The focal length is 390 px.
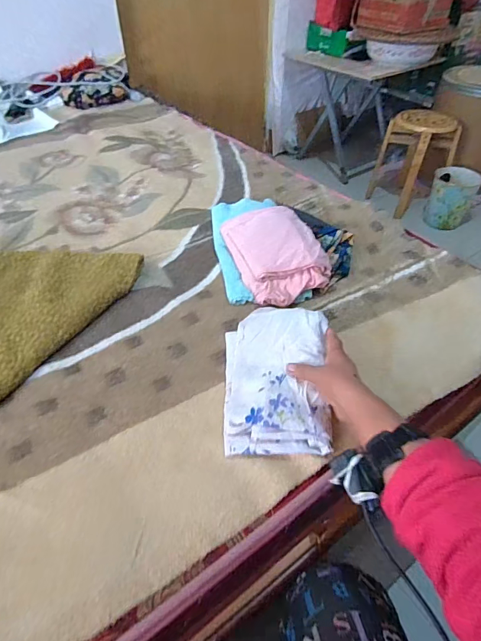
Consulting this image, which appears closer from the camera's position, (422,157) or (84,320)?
(84,320)

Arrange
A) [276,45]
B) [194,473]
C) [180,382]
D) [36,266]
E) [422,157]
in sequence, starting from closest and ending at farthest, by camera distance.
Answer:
[194,473]
[180,382]
[36,266]
[422,157]
[276,45]

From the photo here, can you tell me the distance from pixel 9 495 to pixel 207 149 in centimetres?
106.5

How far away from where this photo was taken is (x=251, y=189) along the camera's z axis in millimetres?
1068

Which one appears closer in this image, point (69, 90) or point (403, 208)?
point (69, 90)

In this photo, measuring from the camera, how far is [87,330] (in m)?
0.690

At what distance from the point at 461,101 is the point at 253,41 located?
1094 millimetres

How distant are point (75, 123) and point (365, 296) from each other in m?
1.195

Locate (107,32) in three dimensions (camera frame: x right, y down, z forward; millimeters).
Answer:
(-533, -1155, 1566)

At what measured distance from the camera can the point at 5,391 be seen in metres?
0.596

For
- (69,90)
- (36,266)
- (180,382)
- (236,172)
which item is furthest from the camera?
(69,90)

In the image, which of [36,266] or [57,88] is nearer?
[36,266]

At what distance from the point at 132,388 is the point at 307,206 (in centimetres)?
63.2

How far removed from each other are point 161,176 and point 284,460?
2.825 feet

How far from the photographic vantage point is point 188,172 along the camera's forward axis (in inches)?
43.30

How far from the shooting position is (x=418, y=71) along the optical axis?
6.822ft

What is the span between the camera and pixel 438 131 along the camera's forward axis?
1713mm

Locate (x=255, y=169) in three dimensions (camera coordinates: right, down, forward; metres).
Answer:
(0.043, -0.428, 1.109)

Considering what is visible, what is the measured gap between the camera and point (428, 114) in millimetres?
1735

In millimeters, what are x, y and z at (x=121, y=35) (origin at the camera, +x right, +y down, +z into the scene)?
(-488, -1169, 1604)

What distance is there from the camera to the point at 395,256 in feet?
2.765

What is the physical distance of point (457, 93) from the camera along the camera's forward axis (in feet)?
6.320

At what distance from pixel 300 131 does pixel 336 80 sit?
1.118 feet
